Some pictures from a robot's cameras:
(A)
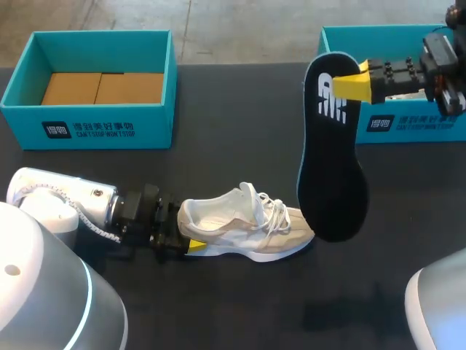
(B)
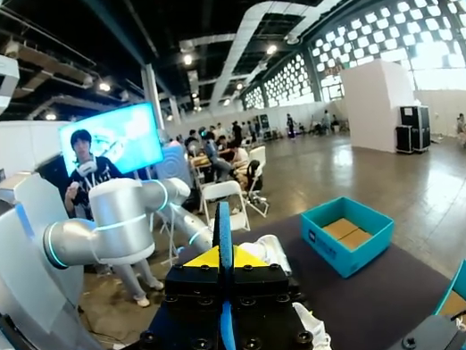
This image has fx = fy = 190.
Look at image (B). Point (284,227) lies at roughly 1.02 m from the camera.
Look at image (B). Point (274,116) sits 7.82 m from the camera.
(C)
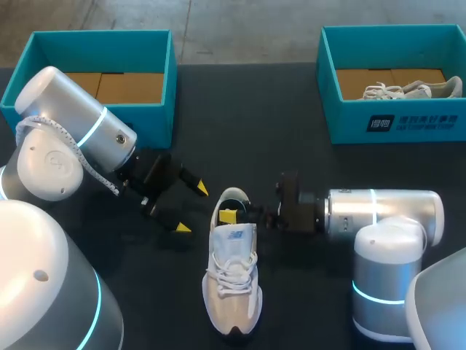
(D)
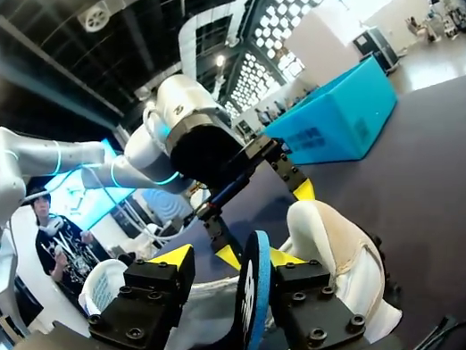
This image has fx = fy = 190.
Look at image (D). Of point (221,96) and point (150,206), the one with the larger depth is point (221,96).
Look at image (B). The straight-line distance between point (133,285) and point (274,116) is 7.89 m.
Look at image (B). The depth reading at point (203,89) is 7.45 m.
